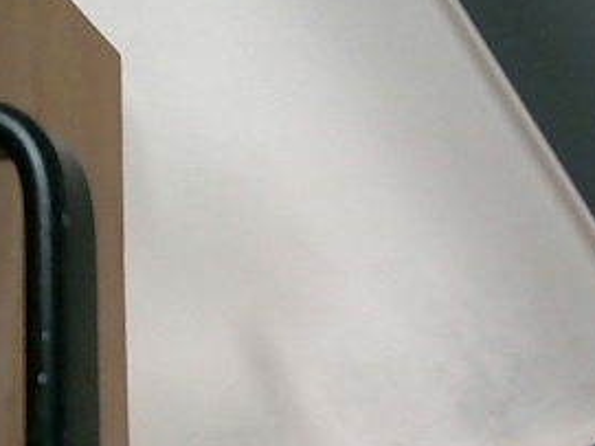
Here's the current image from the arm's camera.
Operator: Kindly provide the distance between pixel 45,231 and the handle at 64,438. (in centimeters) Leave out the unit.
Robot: 3.3
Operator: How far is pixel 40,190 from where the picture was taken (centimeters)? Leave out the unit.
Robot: 14.3
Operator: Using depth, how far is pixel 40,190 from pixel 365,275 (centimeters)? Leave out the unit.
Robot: 26.4
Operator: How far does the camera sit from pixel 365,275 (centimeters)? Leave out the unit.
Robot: 39.5
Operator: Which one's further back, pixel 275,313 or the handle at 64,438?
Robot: pixel 275,313
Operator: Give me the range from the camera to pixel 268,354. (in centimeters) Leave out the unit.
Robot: 39.6
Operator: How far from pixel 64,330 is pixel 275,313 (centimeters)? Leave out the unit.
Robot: 27.0
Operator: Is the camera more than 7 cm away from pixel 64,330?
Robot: yes
